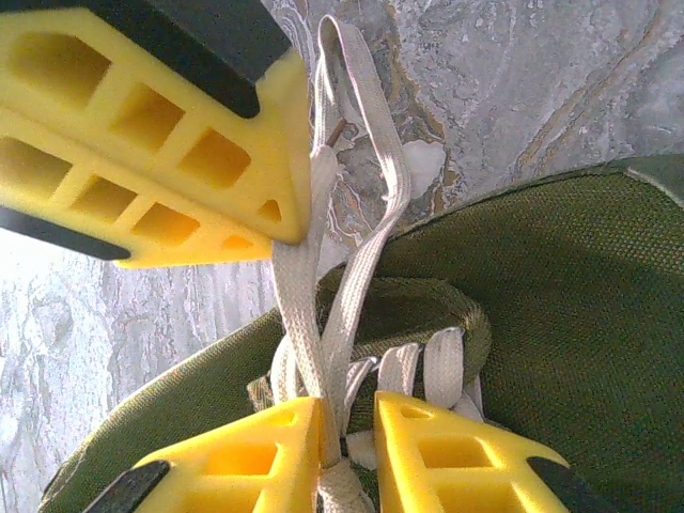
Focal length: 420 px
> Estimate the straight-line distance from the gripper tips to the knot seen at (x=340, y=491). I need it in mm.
approximately 16 mm
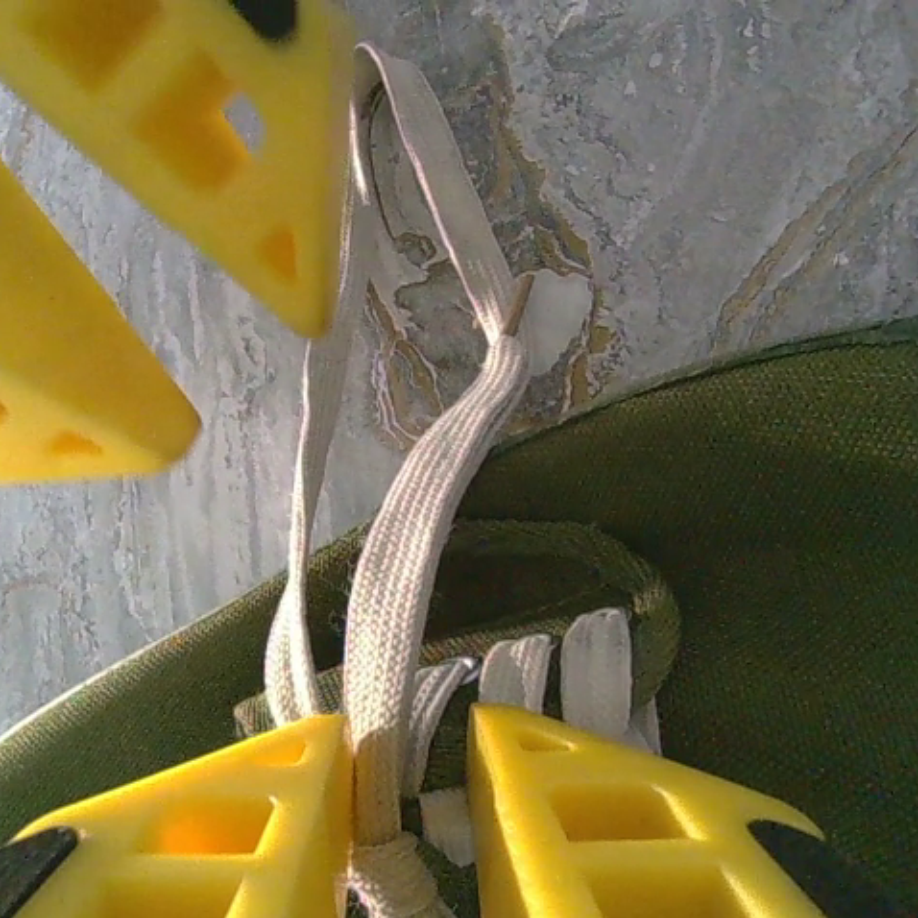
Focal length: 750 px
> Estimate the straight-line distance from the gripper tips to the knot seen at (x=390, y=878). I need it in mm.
approximately 16 mm
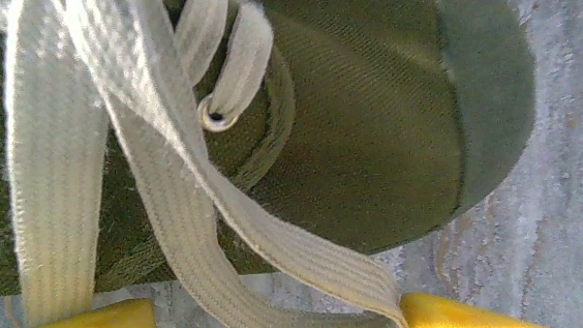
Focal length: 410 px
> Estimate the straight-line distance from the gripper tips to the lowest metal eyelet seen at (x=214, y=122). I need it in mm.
approximately 48 mm
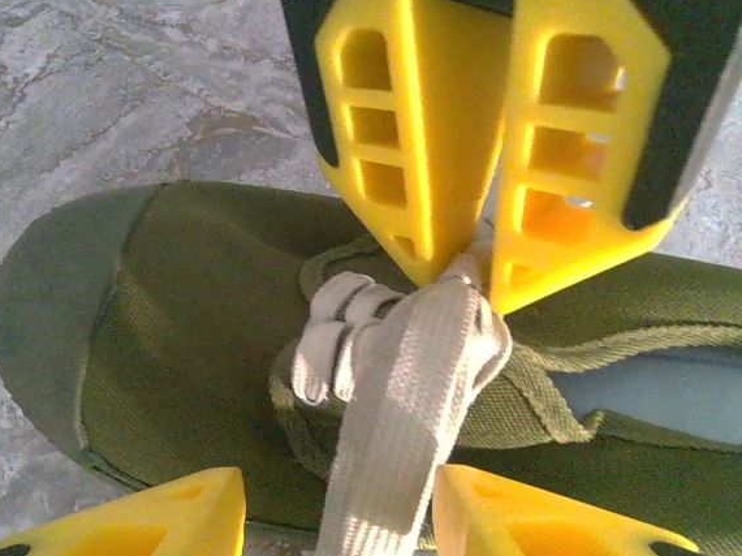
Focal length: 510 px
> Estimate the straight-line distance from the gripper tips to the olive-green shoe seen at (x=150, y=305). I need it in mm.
approximately 77 mm
